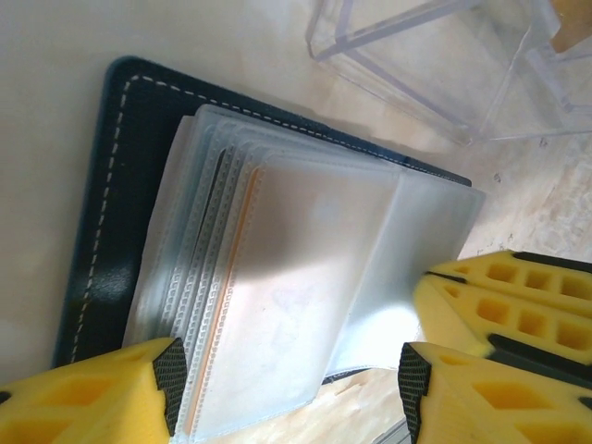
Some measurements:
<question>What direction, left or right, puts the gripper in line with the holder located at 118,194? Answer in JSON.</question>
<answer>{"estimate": "left"}</answer>
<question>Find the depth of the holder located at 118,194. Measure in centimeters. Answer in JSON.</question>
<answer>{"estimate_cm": 7.6}</answer>
